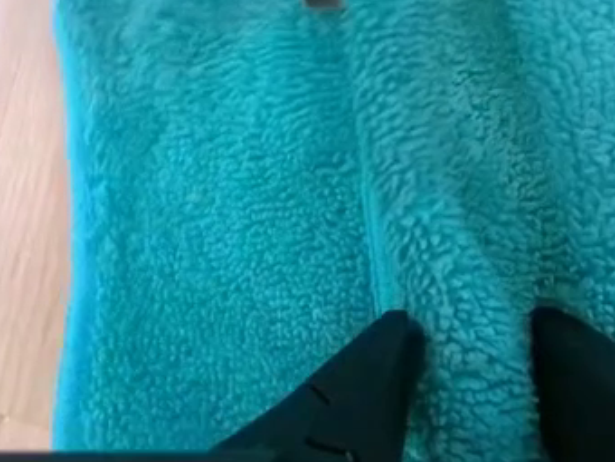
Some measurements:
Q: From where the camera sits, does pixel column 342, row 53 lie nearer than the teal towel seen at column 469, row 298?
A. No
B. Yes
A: A
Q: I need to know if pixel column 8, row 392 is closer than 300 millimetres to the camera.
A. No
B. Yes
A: B
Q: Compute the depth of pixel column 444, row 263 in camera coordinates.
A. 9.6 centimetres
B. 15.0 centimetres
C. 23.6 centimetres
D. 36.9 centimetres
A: A
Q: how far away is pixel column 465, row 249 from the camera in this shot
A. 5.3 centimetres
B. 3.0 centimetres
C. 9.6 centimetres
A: C
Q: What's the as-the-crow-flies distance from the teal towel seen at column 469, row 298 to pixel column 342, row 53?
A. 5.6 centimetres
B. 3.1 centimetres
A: A
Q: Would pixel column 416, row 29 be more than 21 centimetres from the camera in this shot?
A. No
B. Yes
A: A
